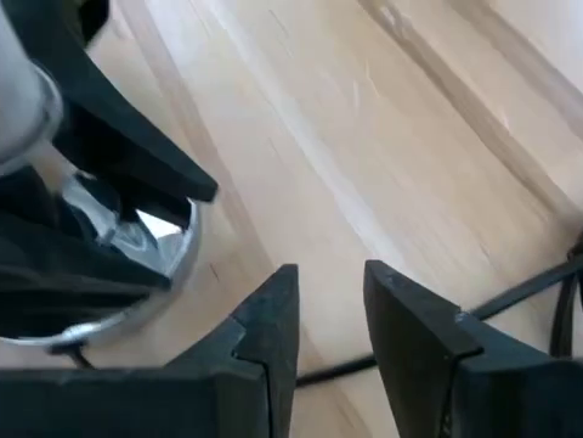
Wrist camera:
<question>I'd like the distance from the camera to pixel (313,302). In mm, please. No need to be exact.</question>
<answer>156</answer>
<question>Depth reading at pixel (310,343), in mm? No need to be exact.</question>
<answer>151</answer>
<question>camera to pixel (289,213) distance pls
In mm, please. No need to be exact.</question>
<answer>171</answer>
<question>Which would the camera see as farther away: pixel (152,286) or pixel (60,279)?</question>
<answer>pixel (152,286)</answer>
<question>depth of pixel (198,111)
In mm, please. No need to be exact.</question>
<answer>194</answer>
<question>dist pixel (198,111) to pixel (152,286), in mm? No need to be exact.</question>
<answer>102</answer>
